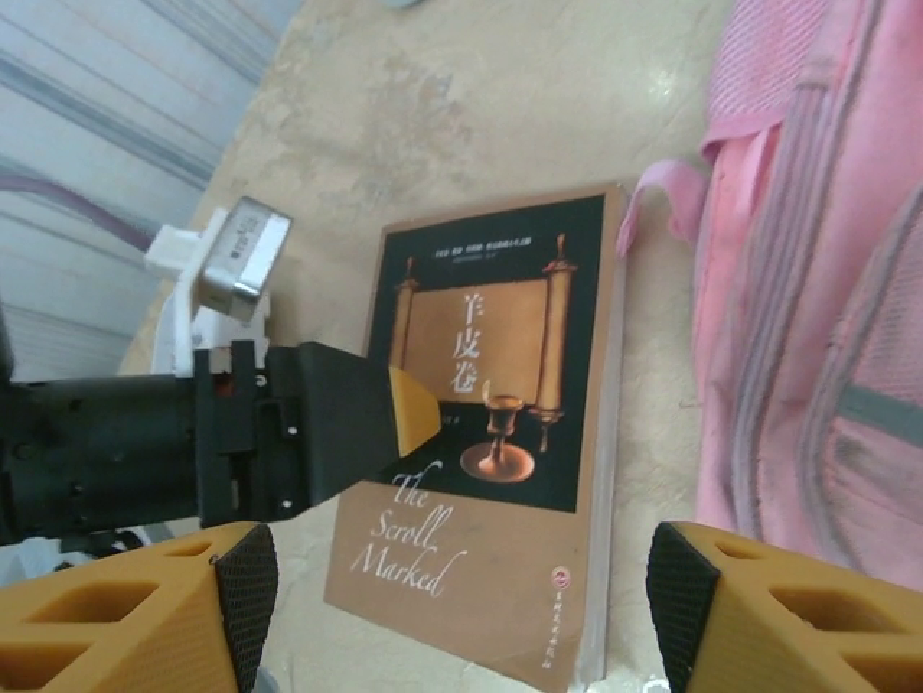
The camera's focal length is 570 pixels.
Tapping the backpack located at column 802, row 224 on its right edge sends it which way, away from the centre or toward the centre of the image? Answer: Toward the centre
Which border of the image, left or right, is nearer to the backpack located at column 802, row 224? Answer: Right
